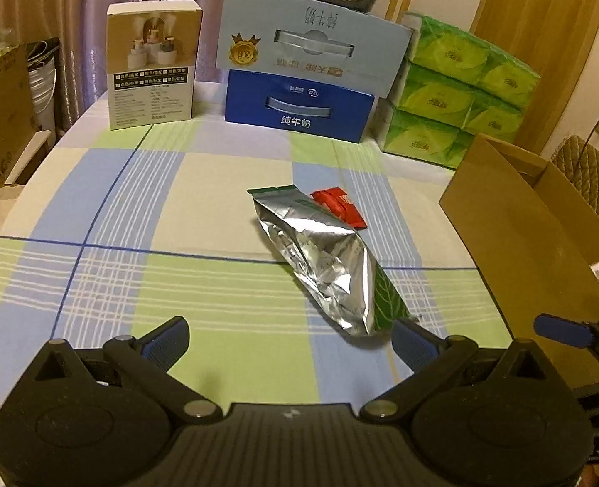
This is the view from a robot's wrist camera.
From the viewpoint of this photo, the spot at 521,310 is 11in away.
Taking depth into account, the spot at 192,150 and the spot at 358,214 are 9in apart.
Judging by eye, the spot at 300,119 is 18in from the camera.
The distance from the spot at 389,49 to the spot at 300,119 is 7in.
The depth at the spot at 421,46 is 14in.
Relative to the camera, the spot at 358,214 sits at a depth of 14in.
The segment joining the spot at 521,310 and the spot at 228,280 has a length of 12in.
